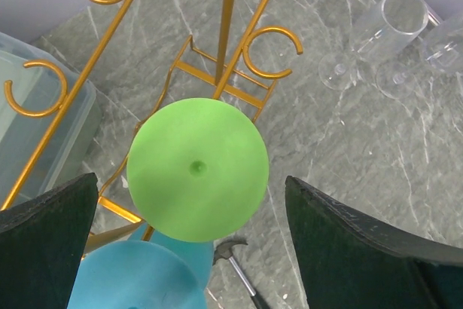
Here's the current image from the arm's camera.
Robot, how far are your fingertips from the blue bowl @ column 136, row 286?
6.1cm
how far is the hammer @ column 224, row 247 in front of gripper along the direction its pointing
10.6cm
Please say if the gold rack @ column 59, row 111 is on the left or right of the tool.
Left
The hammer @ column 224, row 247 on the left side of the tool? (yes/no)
No
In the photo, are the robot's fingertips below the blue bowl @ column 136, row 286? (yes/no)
No
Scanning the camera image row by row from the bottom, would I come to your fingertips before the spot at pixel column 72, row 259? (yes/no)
No
